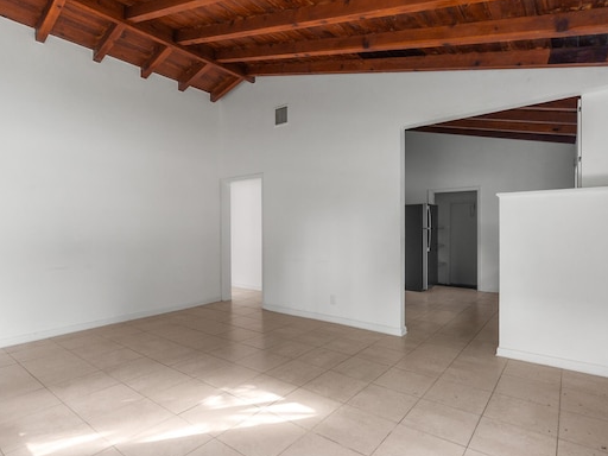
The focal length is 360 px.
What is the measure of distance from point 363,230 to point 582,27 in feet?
9.21

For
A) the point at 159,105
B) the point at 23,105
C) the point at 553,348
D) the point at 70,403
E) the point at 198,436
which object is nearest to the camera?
the point at 198,436

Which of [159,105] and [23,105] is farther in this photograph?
[159,105]

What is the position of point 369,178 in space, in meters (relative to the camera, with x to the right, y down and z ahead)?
(0.84, -0.62, 4.55)

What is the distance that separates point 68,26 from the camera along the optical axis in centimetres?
445

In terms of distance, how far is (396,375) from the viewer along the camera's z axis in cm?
320

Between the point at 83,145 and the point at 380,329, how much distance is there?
4508 mm

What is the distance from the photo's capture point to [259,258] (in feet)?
25.4

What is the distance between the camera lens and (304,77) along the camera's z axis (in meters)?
5.21

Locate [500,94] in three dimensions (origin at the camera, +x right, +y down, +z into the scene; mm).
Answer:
(2019, -1371, 3665)

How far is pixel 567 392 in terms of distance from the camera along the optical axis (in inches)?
111

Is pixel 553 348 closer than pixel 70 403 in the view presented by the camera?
No

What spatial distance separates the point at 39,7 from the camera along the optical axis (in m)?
4.15

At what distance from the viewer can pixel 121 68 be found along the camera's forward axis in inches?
203

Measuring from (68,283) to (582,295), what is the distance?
18.7 ft

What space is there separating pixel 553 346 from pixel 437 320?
1789 mm

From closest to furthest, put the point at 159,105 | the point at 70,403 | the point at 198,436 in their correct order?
the point at 198,436
the point at 70,403
the point at 159,105

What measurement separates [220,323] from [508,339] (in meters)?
3.54

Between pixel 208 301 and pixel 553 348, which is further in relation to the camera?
pixel 208 301

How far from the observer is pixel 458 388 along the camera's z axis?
2.92 meters

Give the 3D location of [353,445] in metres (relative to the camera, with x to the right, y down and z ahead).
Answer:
(0.30, 1.34, 2.18)

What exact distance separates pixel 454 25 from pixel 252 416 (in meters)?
3.58

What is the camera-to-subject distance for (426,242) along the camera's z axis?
7.23m
